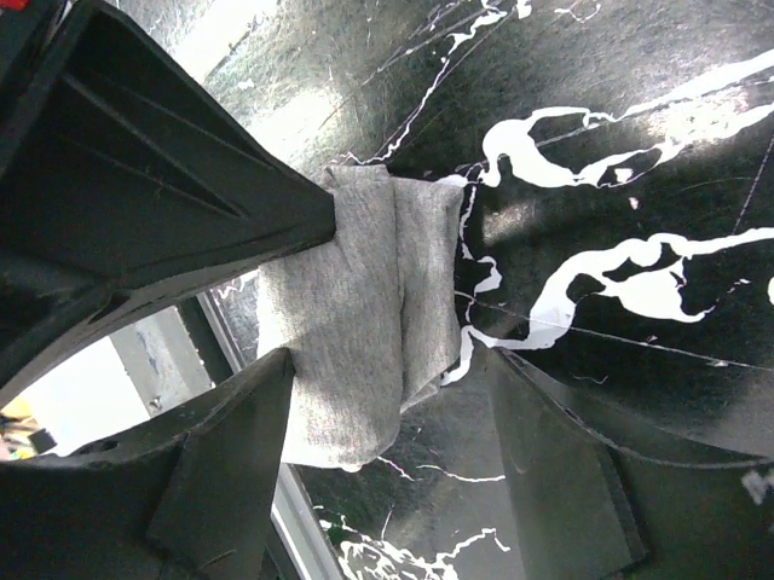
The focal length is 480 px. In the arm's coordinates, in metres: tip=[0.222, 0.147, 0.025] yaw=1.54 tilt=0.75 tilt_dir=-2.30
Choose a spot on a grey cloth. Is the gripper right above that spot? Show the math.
Grey cloth: at (358, 305)
Going straight down, the gripper lands at: (386, 356)
Error right in the image ~ -0.008 m
Error up in the image ~ 0.017 m
Image right, in the arm's axes = (cos(yaw), sin(yaw)) = (cos(1.54), sin(1.54)) = (0.031, 1.000)
Image up, in the arm's axes = (-sin(yaw), cos(yaw)) = (-1.000, 0.031)
Move = error right * image right + error up * image up = -0.008 * (0.031, 1.000) + 0.017 * (-1.000, 0.031) = (-0.017, -0.007) m
Goal = tip + move = (0.222, 0.147) + (-0.017, -0.007) = (0.205, 0.140) m
Distance to move = sqrt((-0.017)**2 + (-0.007)**2) = 0.018 m
Lined up (within 0.02 m)? 0.018 < 0.02, so yes
